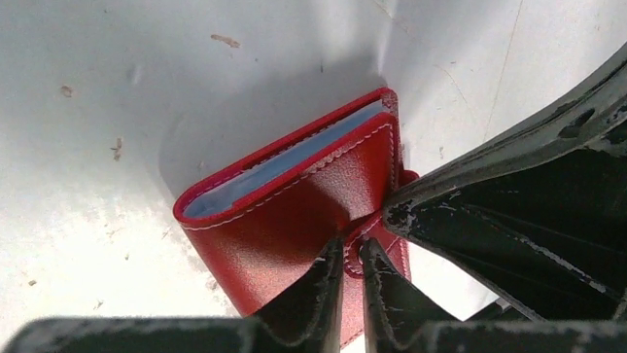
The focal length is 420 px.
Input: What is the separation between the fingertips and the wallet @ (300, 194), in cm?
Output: 3.3 centimetres
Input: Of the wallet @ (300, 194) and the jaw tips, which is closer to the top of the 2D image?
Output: the wallet @ (300, 194)
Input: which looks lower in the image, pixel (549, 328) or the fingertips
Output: pixel (549, 328)
